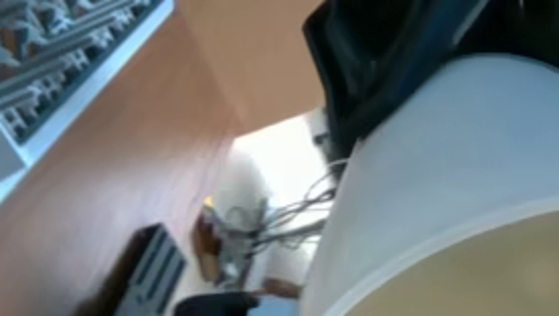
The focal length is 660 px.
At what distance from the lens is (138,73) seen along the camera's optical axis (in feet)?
2.660

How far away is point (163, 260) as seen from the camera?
69.9cm

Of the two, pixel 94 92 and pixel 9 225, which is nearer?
pixel 9 225

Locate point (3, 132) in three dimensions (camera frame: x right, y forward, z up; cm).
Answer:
(-17.5, 42.9, 1.6)

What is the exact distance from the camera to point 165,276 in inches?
27.04

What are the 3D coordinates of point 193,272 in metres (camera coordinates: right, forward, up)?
(-0.098, 0.780, -0.133)

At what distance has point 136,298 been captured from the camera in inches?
24.90

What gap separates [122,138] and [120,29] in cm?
12.4

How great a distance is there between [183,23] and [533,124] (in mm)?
913

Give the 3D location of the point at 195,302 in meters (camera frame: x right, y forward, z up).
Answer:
(-0.062, 0.502, -0.108)

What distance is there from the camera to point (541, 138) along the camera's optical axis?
8.9cm

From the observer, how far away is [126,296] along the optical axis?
62.2cm

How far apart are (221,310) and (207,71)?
1.829ft

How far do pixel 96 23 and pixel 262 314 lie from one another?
0.366 m

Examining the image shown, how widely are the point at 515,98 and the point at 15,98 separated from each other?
0.473 m

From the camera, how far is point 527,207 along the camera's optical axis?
7.2cm

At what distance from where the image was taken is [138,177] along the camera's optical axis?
74.0cm

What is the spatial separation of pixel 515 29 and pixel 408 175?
3.59 inches

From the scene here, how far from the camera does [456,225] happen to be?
0.077 metres
